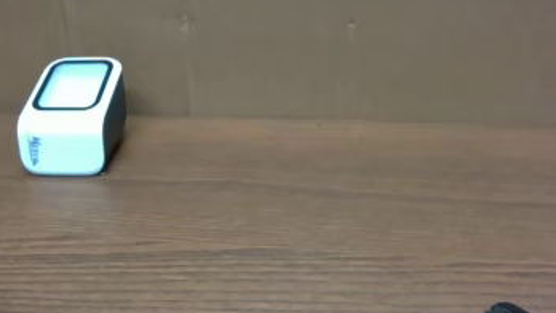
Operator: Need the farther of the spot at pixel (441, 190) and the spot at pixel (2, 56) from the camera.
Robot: The spot at pixel (2, 56).
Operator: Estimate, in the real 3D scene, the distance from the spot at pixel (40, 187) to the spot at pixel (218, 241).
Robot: 0.202 m.
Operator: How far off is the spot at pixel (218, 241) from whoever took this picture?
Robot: 0.421 m.
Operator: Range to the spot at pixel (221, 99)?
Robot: 0.639 m.
